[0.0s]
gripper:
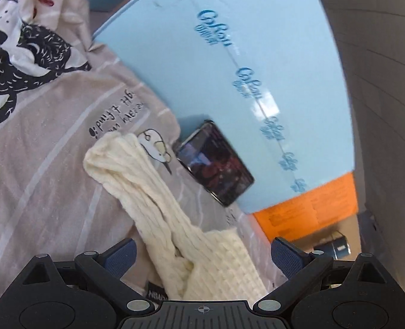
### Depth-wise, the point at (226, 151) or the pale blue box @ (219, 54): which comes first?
The pale blue box @ (219, 54)

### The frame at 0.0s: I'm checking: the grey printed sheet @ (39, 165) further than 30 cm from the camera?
Nope

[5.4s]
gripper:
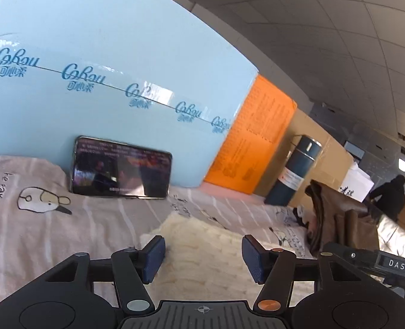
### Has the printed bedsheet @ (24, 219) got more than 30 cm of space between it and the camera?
Nope

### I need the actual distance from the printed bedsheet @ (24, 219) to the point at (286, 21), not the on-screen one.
Around 360.3 cm

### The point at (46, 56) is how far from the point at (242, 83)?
Around 32.7 cm

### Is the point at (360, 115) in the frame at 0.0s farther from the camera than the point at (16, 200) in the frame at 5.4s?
Yep

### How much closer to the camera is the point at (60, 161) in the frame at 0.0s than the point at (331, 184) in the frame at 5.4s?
61.7 cm

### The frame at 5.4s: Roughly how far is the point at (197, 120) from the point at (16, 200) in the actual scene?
Around 29.2 cm

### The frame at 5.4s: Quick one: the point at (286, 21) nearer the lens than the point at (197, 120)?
Nope

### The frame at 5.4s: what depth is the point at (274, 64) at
Around 468.6 cm

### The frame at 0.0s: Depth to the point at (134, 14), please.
Around 19.6 cm

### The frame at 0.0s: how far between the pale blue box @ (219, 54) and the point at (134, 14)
Around 10.8 cm

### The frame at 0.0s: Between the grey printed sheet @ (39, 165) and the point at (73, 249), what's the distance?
Around 5.7 cm

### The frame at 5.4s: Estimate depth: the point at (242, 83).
Around 39.7 cm

